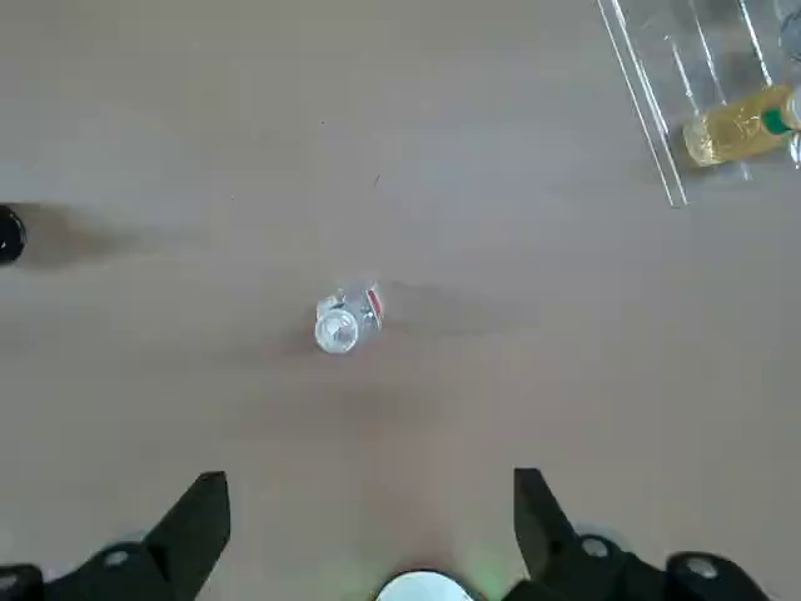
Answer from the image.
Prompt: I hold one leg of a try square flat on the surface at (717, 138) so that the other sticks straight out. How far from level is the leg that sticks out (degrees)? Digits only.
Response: 19

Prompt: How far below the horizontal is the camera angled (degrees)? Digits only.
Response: 82

